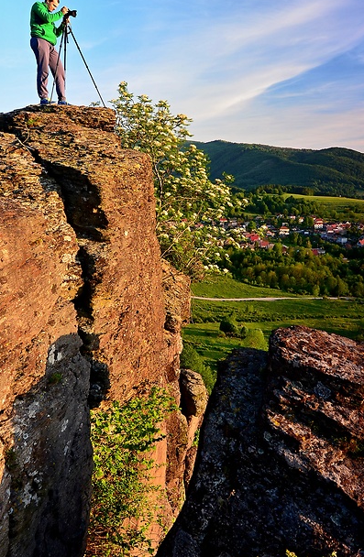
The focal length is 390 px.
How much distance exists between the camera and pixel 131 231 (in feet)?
37.4

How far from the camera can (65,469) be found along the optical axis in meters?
8.26

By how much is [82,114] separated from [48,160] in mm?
3905

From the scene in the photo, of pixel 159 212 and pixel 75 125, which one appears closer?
pixel 75 125

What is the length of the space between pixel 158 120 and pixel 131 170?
10.2 meters

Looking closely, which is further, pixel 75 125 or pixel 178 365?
pixel 178 365

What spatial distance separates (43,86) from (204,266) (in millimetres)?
11408

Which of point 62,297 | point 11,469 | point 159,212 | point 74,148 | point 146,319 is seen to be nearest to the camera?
point 11,469

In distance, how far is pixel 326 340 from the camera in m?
7.78

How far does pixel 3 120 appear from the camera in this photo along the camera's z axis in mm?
11682

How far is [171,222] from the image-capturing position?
19.6 metres

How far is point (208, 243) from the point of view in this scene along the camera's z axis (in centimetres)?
1997

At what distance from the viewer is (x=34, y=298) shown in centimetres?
764

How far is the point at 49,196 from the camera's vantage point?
9.24 metres

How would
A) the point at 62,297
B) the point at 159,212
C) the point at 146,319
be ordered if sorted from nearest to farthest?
the point at 62,297 → the point at 146,319 → the point at 159,212

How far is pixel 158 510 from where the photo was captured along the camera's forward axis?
496 inches

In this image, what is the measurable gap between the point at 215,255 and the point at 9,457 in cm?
1593

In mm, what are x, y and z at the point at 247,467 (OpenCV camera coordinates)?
(1066, 3094, 6245)

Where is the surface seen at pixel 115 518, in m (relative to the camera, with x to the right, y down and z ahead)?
(-1.78, 6.50, 10.47)

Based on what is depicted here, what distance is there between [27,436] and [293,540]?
4717 mm

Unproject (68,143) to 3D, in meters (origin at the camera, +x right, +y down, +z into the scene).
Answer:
(-3.09, -3.68, 10.86)

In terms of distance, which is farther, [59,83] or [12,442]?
[59,83]

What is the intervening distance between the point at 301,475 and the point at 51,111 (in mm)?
11979
